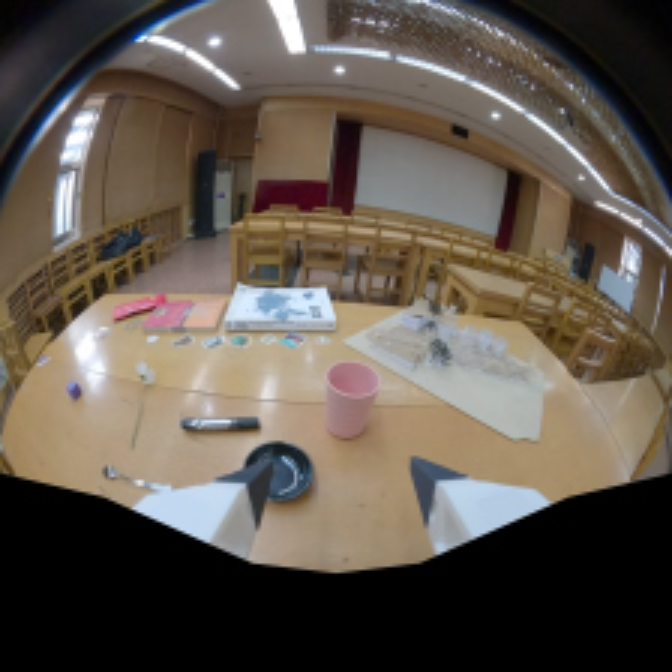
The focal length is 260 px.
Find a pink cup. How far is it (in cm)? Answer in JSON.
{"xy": [352, 385], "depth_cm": 42.2}
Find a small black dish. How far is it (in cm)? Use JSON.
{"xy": [292, 469], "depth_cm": 33.0}
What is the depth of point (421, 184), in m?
5.401
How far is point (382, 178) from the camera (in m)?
5.406
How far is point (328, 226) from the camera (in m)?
2.309
